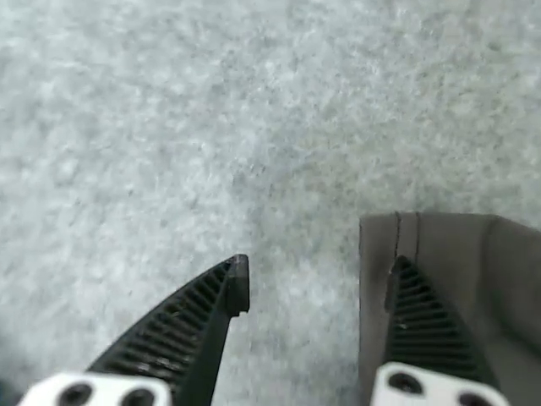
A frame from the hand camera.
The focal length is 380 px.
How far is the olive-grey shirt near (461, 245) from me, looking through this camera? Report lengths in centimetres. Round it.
about 13 cm
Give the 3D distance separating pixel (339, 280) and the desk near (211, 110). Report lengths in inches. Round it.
about 3 in
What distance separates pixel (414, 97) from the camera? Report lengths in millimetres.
about 124 mm
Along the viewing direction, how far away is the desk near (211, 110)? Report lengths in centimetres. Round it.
about 12 cm
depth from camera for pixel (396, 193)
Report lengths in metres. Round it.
about 0.13 m
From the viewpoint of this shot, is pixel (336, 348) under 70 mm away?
no
